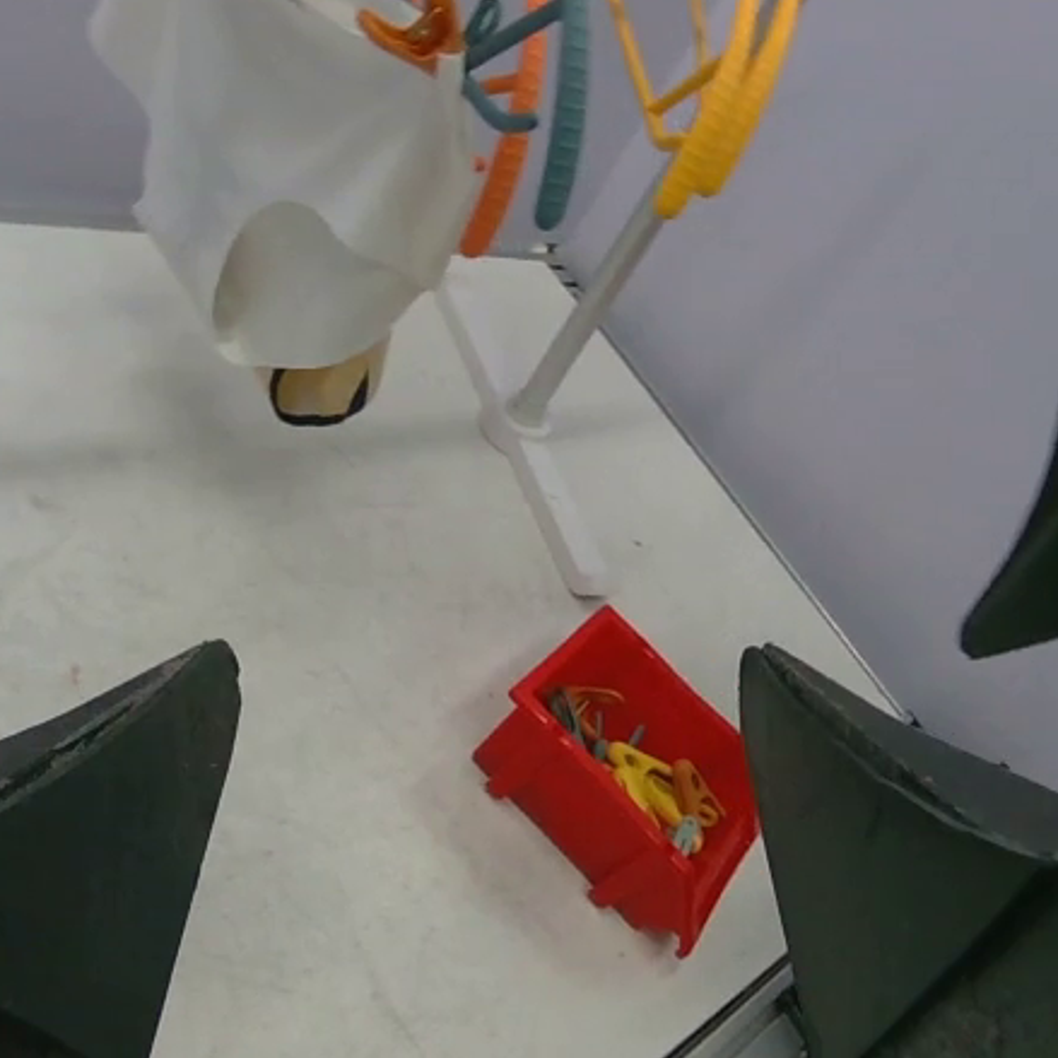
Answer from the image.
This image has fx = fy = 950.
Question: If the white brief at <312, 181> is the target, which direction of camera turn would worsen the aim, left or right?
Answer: Right

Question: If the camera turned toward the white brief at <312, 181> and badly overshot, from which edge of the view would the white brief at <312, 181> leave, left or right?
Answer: Right

